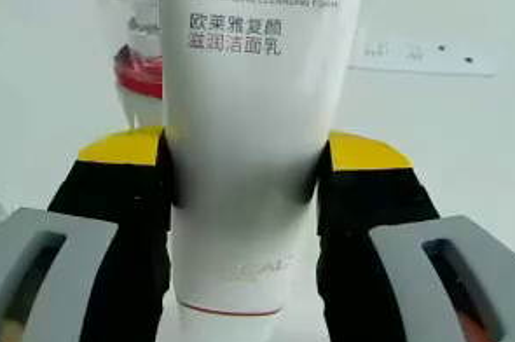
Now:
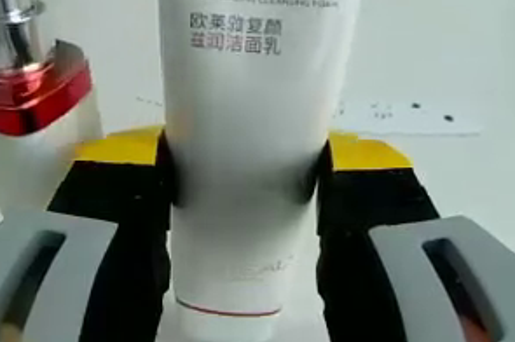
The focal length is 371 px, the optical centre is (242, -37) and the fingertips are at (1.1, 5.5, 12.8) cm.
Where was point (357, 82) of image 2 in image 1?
[388, 27]
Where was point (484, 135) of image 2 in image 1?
[500, 76]
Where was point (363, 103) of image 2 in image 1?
[397, 44]
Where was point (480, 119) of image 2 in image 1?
[499, 60]
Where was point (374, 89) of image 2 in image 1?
[404, 31]
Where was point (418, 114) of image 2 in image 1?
[443, 56]
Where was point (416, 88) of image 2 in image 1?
[442, 29]
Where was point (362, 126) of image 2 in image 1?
[395, 65]
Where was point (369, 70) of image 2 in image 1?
[403, 14]
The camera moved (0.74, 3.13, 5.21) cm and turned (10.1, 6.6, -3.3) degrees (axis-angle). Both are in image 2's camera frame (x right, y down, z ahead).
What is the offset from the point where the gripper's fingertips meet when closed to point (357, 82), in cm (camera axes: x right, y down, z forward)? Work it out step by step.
In image 1: (388, 27)
Lens distortion: too large to triangulate
Estimated depth ≈ 33.5 cm
Right of the camera ≈ 11.2 cm
Down from the camera ≈ 11.6 cm
From the fingertips = (right, down, depth) - fingertips = (11.2, 11.6, 33.5) - (1.1, 5.5, 12.8) = (10.1, 6.1, 20.7) cm
Between the fingers? no
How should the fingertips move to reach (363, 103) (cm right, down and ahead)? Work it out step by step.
In image 1: (397, 44)
Lens distortion: too large to triangulate
Estimated depth ≈ 29.8 cm
Right of the camera ≈ 10.7 cm
Down from the camera ≈ 12.4 cm
From the fingertips = (right, down, depth) - fingertips = (10.7, 12.4, 29.8) - (1.1, 5.5, 12.8) = (9.6, 6.9, 17.0) cm
Between the fingers? no
